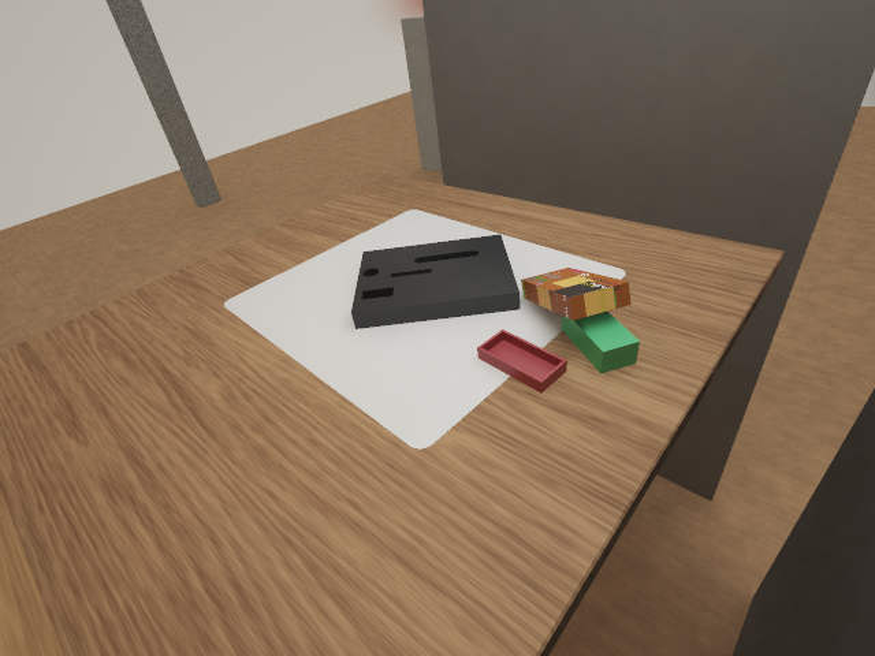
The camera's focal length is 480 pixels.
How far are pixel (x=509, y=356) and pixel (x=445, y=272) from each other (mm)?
175
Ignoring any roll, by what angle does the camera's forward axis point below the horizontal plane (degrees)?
36
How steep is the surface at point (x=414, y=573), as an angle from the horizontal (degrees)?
0
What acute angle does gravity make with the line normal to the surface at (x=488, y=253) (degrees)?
0
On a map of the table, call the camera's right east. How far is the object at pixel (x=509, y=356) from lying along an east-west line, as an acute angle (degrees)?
47
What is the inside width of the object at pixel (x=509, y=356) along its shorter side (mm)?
37
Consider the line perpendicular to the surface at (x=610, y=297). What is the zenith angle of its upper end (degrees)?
69
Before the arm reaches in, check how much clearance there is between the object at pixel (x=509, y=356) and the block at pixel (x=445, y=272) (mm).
57
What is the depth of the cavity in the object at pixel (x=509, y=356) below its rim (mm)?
12
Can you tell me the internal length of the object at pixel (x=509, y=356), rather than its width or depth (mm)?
82
